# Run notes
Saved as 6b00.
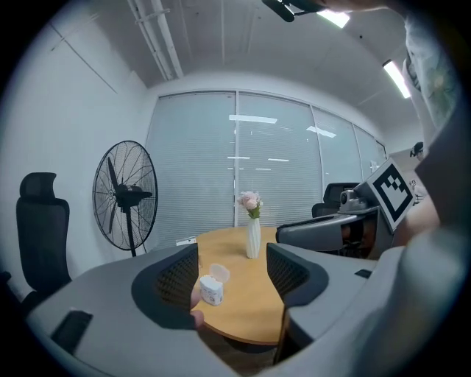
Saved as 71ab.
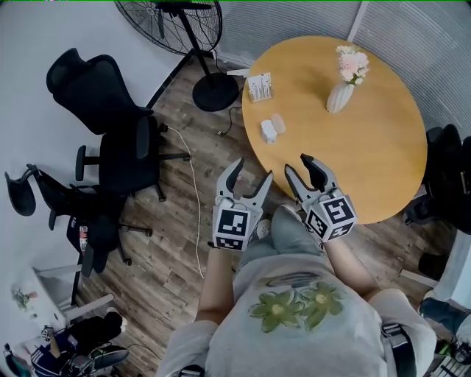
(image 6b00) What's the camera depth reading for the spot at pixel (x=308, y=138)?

1.231 metres

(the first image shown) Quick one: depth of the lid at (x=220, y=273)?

0.282 metres

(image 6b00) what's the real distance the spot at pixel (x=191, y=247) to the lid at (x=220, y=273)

0.288 metres

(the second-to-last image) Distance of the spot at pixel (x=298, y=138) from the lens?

1.217 metres

